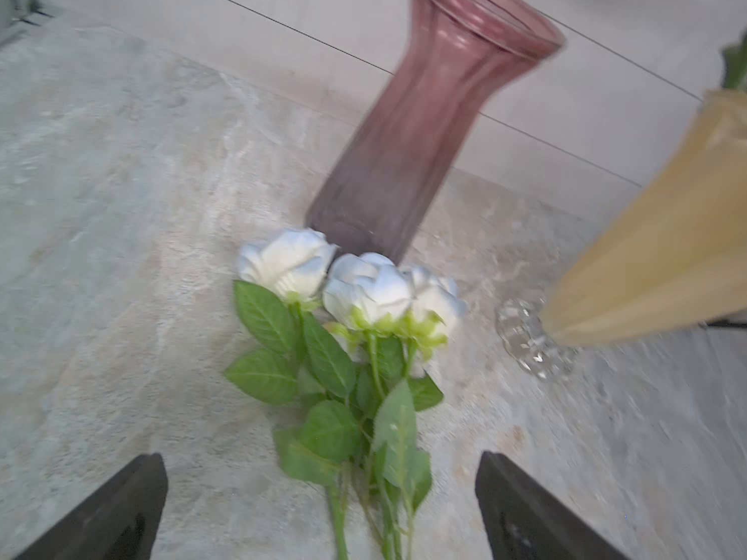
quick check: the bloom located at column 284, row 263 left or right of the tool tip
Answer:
For the bloom located at column 284, row 263, it's left.
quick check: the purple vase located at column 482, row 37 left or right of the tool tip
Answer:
For the purple vase located at column 482, row 37, it's right.
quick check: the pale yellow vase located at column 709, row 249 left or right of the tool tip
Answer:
For the pale yellow vase located at column 709, row 249, it's right.
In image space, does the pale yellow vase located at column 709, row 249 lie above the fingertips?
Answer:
Yes.
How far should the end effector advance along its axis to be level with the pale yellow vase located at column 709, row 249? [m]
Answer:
Around 0.129 m forward.
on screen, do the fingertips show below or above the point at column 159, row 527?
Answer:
The fingertips appear above the point at column 159, row 527 in the 2D image.
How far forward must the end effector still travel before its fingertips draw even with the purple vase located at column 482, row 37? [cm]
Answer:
Close to 15.8 cm.
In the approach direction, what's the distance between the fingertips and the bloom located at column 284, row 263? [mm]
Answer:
Roughly 156 mm ahead of the tips.
